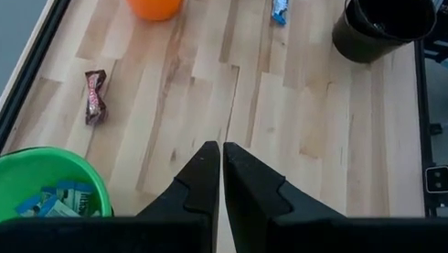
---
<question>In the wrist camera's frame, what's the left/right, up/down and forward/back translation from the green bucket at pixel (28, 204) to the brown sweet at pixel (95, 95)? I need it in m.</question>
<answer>right by 0.069, up by 0.156, forward by 0.083</answer>
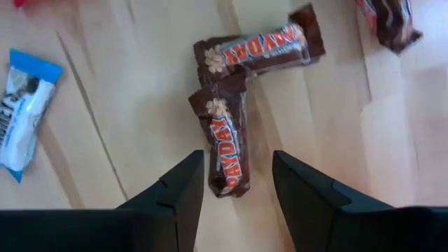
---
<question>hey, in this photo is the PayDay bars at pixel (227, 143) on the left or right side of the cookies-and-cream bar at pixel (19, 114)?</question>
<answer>right</answer>
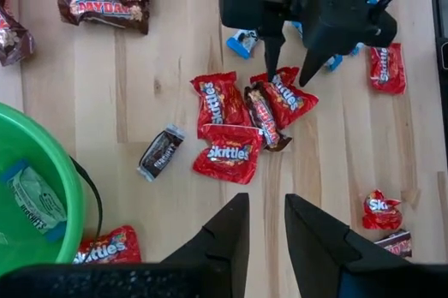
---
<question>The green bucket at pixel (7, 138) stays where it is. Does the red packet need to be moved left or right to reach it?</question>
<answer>left</answer>
